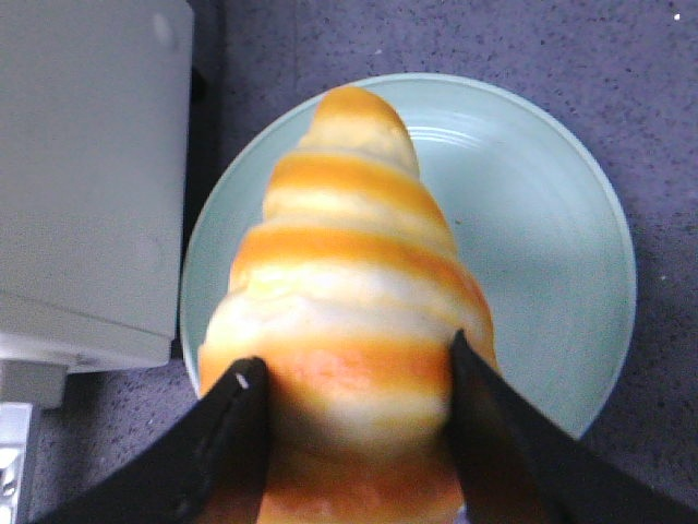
1. Need depth of the spot at pixel x=528, y=212 from the camera.
1) 84.1 cm 2) 13.0 cm 3) 45.1 cm 4) 24.2 cm
4
2. The spot at pixel x=514, y=493: more than 13 cm from the lens or not?
1) No 2) Yes
1
3. Roughly how far is the spot at pixel x=122, y=353 from the spot at pixel x=514, y=313 in the actual scene?
1) 16.5 cm 2) 6.5 cm 3) 10.4 cm
1
